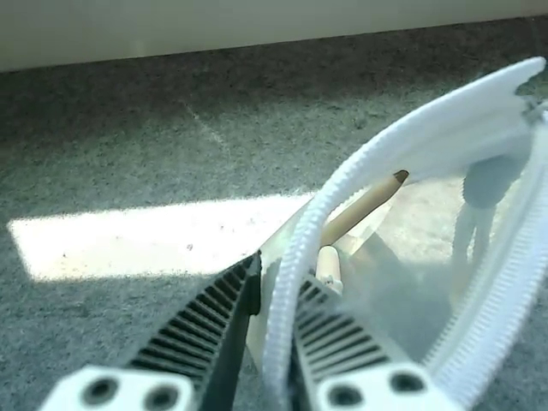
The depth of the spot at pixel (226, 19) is 404 millimeters.
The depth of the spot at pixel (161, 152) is 331 millimeters.
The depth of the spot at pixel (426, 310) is 247 millimeters.
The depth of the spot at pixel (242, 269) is 125 millimeters.
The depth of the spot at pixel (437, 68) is 358 millimeters.
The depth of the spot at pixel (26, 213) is 310 millimeters.
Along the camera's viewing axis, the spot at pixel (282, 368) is 95 millimeters out.
